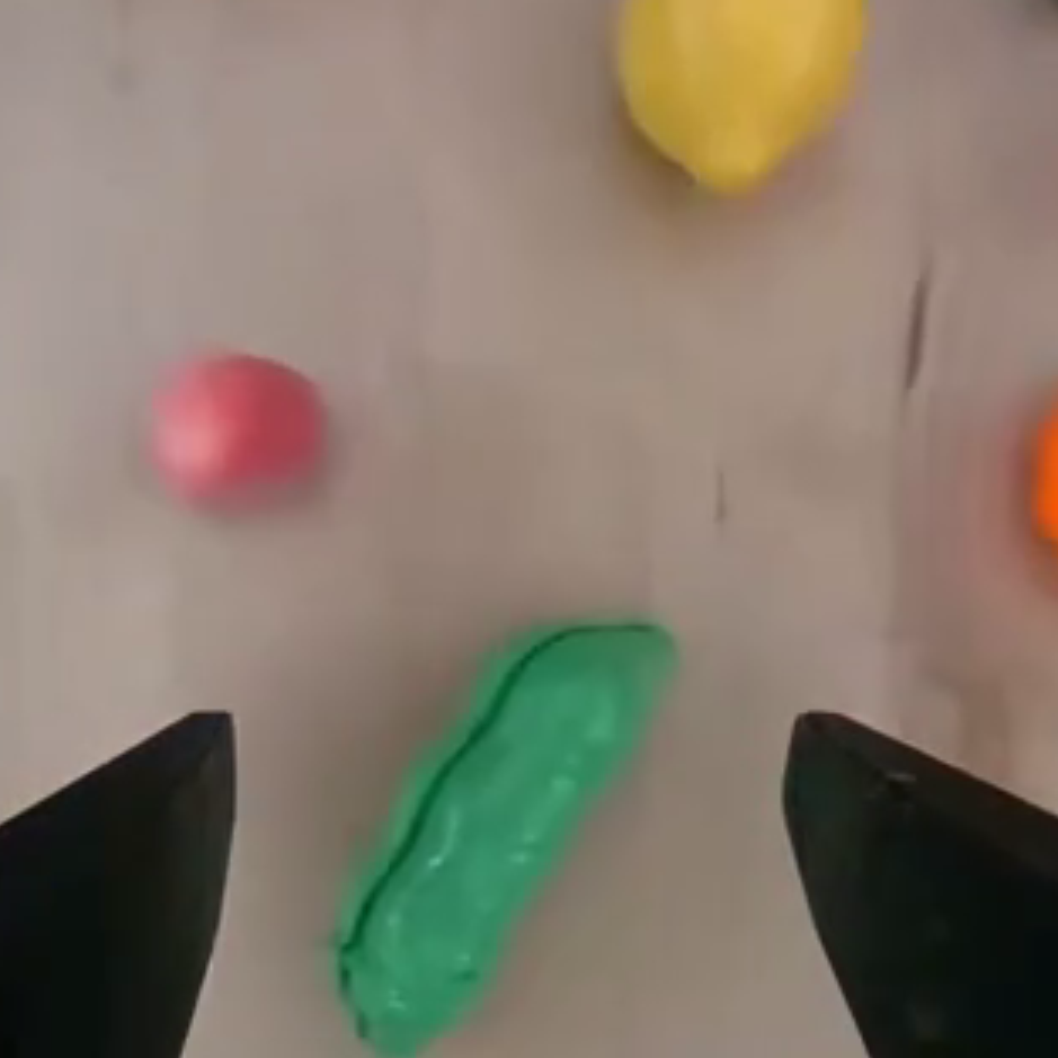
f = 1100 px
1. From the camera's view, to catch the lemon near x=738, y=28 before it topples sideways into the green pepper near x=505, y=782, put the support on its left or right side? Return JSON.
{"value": "left"}
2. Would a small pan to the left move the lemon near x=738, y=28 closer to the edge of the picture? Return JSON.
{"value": "yes"}
